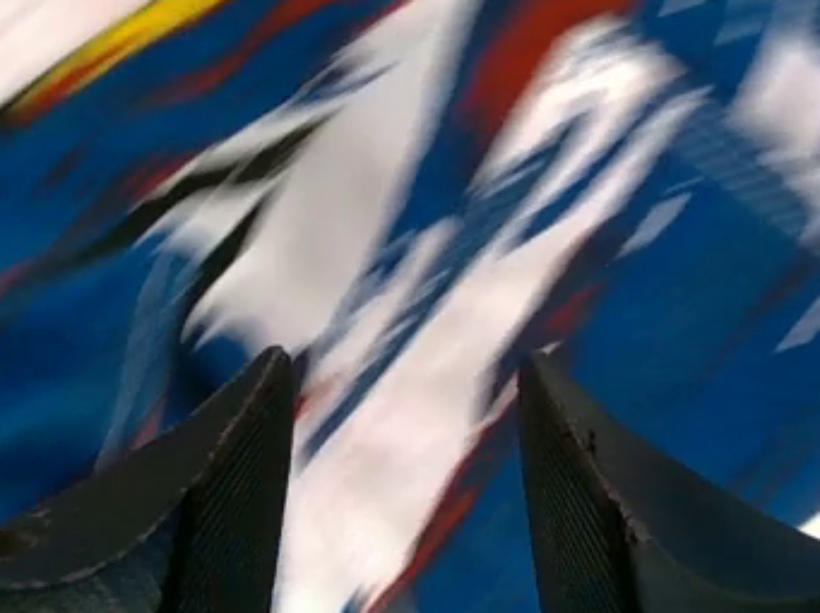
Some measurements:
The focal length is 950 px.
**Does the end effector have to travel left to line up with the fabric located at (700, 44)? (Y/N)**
N

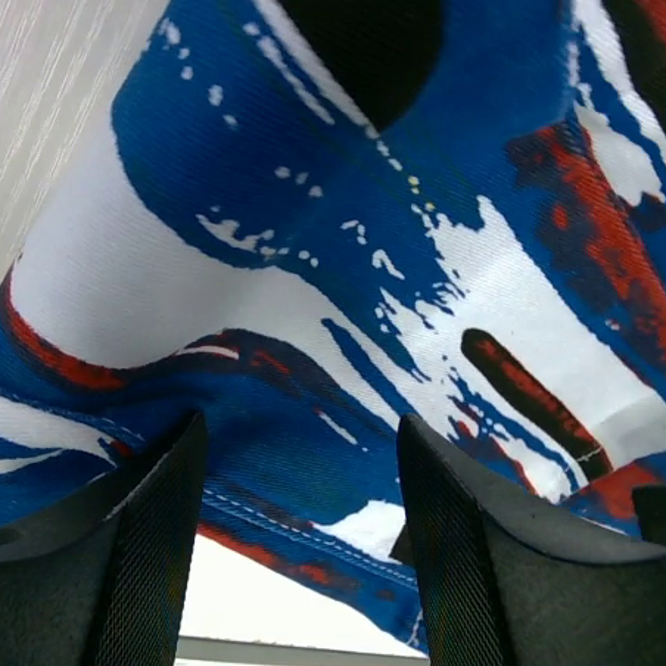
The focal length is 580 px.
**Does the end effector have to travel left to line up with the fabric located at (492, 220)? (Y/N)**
N

